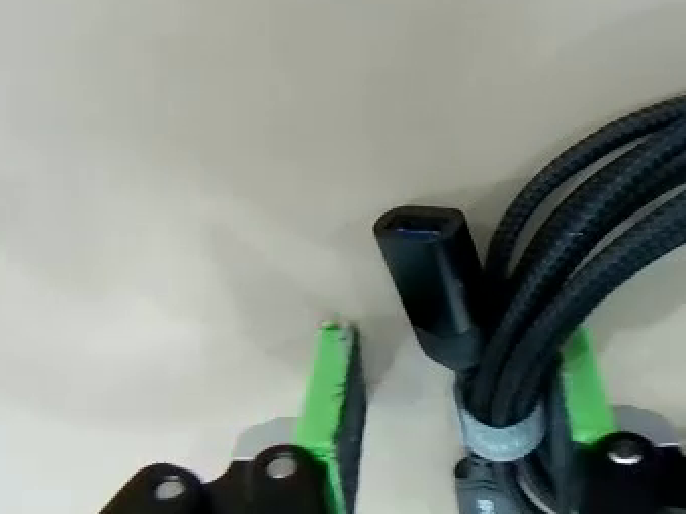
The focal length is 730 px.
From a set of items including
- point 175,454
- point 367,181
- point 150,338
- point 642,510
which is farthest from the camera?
point 175,454

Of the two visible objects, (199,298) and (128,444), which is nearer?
(199,298)

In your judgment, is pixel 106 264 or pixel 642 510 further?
pixel 106 264

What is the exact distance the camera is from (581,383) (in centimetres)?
12.5

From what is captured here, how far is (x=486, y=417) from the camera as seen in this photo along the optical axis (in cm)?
14.4

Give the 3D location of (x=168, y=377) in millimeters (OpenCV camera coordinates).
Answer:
(-41, 28, 168)

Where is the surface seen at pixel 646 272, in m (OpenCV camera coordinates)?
(0.061, 0.004, 0.141)

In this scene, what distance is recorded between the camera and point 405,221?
13.2 cm

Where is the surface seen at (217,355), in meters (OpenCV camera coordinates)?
(-0.028, 0.022, 0.162)

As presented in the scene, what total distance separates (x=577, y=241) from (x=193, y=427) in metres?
0.104

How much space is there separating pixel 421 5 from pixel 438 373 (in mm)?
80

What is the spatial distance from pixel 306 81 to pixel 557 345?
0.066 meters

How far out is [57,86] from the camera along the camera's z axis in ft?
0.431

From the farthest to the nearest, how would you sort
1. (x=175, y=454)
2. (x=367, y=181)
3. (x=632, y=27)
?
(x=175, y=454) > (x=367, y=181) > (x=632, y=27)

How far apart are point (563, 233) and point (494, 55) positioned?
0.033 metres

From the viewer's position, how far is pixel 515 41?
0.388ft

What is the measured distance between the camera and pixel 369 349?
0.157m

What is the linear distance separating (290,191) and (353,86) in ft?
0.080

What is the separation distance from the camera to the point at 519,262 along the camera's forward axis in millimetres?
137

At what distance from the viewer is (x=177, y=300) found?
15.5cm

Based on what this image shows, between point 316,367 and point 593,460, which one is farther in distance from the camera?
point 316,367

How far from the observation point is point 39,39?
0.415 ft

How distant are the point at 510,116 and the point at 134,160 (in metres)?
0.072
